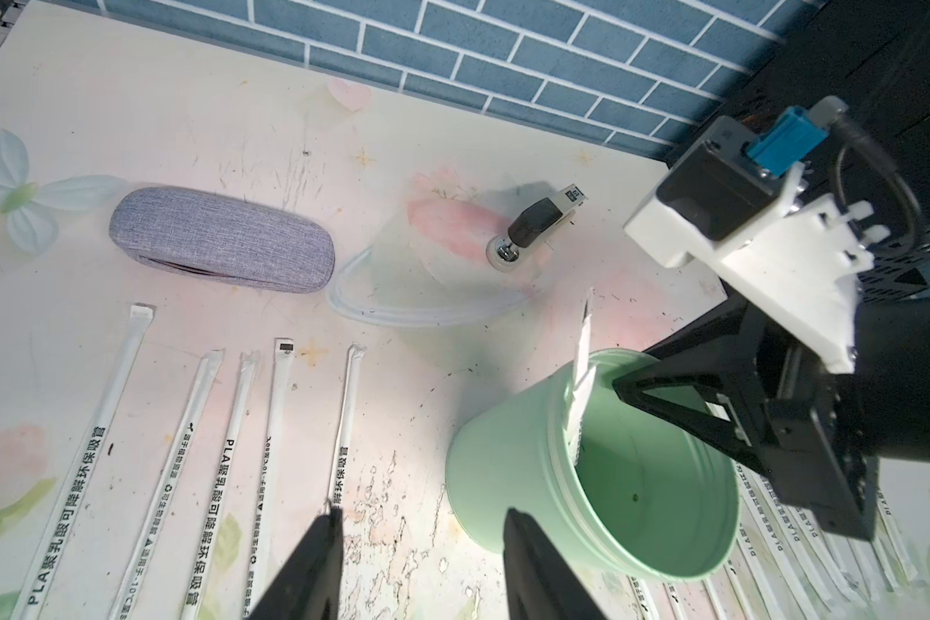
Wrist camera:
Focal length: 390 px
### If the photo were flipped horizontally, which side would the grey fabric case at (219, 247) be on, left or right?
right

### If we cropped this photo down to only its left half, would the grey fabric case at (219, 247) still be in it?
yes

